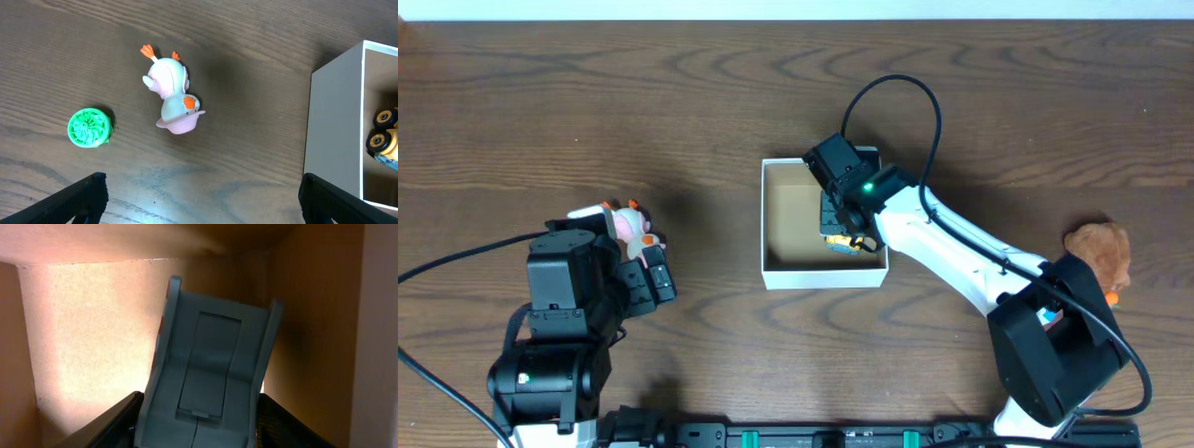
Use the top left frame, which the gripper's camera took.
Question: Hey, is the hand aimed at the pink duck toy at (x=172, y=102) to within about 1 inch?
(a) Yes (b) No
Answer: b

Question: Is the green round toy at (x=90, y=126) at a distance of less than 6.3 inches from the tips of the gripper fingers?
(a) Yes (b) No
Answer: b

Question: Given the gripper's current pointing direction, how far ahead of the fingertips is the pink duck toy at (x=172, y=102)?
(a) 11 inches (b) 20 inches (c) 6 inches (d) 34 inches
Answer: c

